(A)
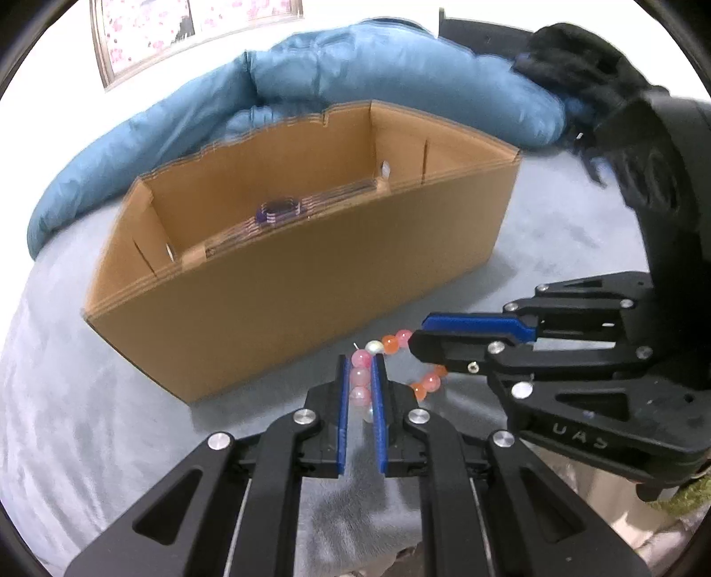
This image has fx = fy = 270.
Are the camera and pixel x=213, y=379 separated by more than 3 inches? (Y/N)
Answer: Y
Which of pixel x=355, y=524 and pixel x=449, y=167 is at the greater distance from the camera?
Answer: The more distant is pixel x=449, y=167.
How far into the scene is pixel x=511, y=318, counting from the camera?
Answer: 4.5 inches from the camera.
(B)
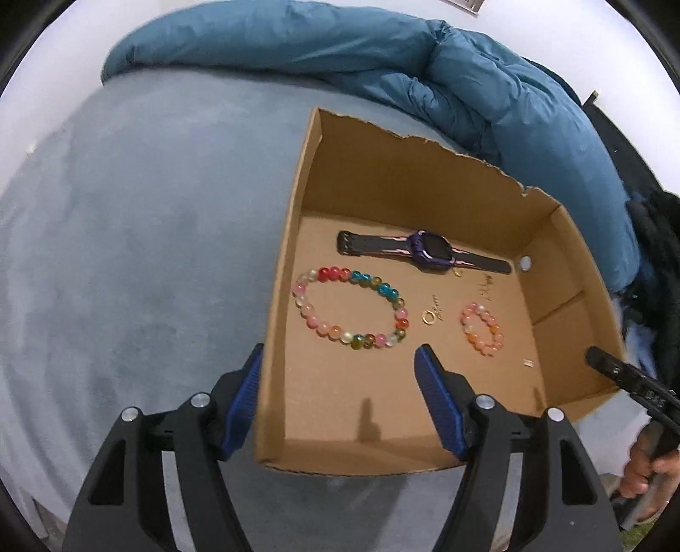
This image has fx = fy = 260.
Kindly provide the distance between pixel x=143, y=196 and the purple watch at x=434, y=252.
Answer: I'd say 12.1 inches.
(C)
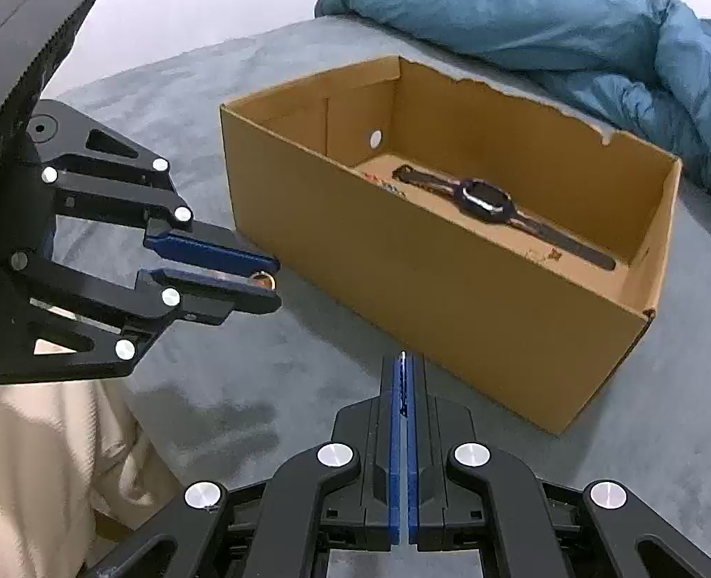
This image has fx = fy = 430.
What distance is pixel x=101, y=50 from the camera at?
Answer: Approximately 45.5 inches.
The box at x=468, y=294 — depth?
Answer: Roughly 8.2 inches.
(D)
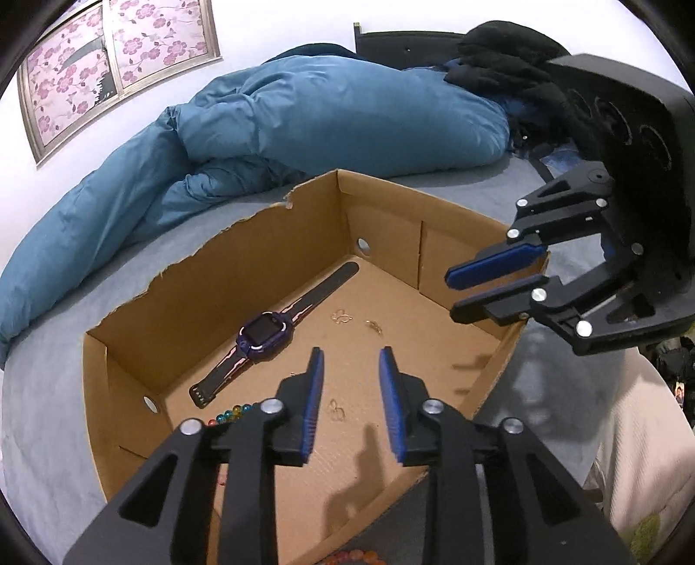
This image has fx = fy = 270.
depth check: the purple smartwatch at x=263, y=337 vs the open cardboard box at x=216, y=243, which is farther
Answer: The purple smartwatch sits farther back.
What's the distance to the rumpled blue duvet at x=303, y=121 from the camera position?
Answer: About 13.6 inches.
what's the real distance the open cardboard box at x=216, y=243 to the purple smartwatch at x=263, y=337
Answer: Approximately 3.8 inches.
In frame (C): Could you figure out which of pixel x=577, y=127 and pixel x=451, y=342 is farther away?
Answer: Pixel x=577, y=127 is further away.
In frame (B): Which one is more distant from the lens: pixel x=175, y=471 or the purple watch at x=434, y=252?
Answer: The purple watch at x=434, y=252 is further away.
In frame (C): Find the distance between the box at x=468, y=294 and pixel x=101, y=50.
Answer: 62.6 inches
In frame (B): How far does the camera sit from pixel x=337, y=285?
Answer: Around 8.6 inches.
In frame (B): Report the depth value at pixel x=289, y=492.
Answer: Maybe 5.2 inches.
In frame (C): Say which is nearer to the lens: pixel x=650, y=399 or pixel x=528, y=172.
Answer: The closer one is pixel x=650, y=399.
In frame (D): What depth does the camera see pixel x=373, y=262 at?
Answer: The depth is 12.3 inches.
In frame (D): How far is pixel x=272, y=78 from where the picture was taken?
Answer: I'd estimate 13.8 inches.
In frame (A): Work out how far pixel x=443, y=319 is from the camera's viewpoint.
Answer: Somewhere near 5.3 inches.
